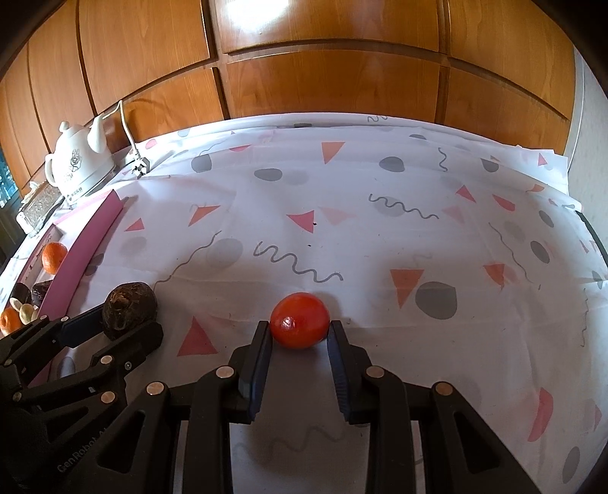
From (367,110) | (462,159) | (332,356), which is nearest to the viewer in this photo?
(332,356)

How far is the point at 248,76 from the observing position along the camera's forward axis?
292mm

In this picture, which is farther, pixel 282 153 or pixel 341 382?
pixel 282 153

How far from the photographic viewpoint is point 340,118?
31.2cm

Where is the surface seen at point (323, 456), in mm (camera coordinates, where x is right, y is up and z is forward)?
(11, -85, 78)

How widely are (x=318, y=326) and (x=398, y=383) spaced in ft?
0.159

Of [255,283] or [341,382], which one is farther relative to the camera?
[255,283]

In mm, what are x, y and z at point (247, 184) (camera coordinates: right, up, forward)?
(-52, 83, 227)

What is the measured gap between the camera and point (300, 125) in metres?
0.330

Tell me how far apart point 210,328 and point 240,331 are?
0.019 meters

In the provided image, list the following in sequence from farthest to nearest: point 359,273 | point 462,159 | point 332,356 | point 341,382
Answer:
point 462,159 > point 359,273 > point 332,356 > point 341,382

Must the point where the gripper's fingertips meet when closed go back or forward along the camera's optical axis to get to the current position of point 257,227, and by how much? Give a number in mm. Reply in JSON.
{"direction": "forward", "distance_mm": 56}

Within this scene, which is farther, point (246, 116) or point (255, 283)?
point (246, 116)

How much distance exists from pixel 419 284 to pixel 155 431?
6.02 inches

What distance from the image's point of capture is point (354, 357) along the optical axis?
0.292ft

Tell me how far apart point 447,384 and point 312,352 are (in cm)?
6.9

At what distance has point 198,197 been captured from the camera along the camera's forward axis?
8.82 inches

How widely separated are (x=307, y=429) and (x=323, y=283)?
0.086m

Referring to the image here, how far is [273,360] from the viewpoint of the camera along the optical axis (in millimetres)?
113

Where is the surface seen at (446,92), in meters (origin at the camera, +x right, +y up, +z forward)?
(0.245, 0.286, 0.247)

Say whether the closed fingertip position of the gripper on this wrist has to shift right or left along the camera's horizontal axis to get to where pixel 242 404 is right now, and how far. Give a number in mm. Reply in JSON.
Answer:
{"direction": "left", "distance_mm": 19}

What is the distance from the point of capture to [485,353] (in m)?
0.096

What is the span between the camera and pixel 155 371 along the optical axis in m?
0.108

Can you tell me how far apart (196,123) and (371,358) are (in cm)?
47.4

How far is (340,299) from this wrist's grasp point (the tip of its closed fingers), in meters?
0.030

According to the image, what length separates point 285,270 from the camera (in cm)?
15.3

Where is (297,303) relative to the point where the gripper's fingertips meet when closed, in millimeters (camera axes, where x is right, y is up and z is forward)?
(-2, 18, -17)
